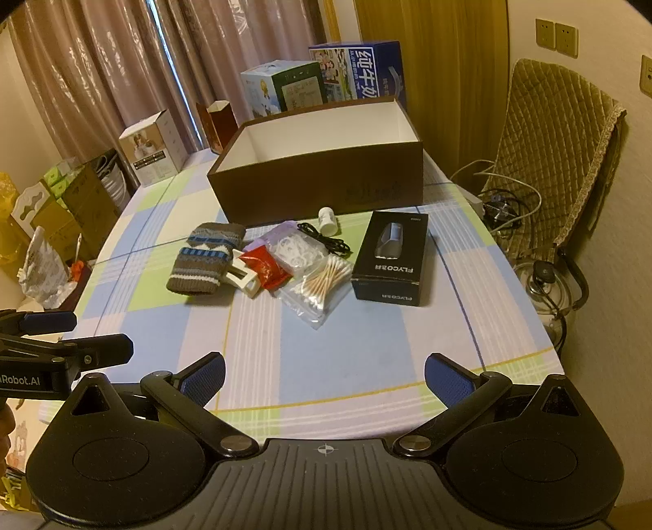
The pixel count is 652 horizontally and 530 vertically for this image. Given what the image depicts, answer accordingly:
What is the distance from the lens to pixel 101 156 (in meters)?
1.268

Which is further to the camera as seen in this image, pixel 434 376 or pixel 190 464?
pixel 434 376

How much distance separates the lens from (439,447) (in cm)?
5.5

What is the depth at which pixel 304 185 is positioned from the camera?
1.500 feet

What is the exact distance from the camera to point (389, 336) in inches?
13.06

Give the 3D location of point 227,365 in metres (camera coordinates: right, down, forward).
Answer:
(-0.119, 0.103, 0.347)

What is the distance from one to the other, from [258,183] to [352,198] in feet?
0.496

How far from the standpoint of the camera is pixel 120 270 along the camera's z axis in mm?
537

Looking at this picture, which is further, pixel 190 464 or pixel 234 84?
pixel 234 84

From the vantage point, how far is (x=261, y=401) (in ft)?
1.012

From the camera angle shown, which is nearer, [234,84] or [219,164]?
[219,164]

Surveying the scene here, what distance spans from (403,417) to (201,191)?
0.643 metres

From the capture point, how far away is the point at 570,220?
58.1cm

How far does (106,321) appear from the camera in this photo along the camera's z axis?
44.4 centimetres

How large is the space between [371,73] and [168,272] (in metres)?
0.621

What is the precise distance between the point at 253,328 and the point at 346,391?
0.148 metres

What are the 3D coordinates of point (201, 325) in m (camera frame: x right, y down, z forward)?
(-0.172, 0.062, 0.396)
